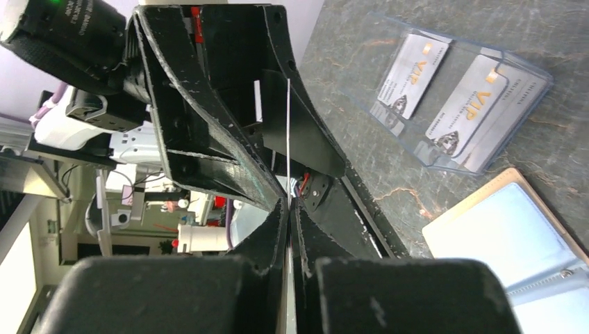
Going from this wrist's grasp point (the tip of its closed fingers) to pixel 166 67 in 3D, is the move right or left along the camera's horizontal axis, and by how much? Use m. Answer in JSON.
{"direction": "left", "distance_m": 0.062}

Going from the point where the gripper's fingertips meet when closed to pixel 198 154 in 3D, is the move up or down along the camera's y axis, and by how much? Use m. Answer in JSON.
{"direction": "up", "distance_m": 0.025}

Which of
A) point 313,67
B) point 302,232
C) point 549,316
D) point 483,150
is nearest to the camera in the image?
point 302,232

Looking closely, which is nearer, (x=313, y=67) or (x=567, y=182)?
(x=567, y=182)

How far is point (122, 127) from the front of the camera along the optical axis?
0.956 feet

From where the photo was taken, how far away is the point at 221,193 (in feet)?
0.576

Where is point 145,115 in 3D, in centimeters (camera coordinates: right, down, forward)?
(-14.2, -5.0, 28.7)

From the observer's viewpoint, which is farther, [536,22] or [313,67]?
[313,67]

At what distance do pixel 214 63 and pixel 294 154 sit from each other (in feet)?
0.265

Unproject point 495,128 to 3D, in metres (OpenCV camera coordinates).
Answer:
(0.172, -0.034, 0.253)

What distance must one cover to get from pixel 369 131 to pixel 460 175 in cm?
15.6

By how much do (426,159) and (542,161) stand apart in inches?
4.21

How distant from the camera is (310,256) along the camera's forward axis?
0.077 m

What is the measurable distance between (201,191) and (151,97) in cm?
6.0

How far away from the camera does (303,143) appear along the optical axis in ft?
0.680

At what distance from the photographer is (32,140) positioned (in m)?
0.414

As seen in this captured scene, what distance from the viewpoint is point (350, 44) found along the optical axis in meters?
0.491

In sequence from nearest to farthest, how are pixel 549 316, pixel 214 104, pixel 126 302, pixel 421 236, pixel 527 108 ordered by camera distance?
pixel 126 302
pixel 214 104
pixel 549 316
pixel 527 108
pixel 421 236

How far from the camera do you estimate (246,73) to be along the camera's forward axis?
20.9 centimetres

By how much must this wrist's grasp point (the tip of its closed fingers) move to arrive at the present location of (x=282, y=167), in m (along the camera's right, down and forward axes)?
(-0.017, -0.019, 0.350)

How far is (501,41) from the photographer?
25.9cm

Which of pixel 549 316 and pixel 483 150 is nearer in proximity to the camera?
pixel 549 316

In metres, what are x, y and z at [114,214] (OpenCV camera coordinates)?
(-0.512, 0.133, 0.853)

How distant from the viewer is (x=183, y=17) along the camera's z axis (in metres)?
0.155

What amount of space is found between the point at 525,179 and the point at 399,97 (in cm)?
17.4

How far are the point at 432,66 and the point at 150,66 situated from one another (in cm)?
28.7

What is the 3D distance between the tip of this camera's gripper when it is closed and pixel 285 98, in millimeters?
84
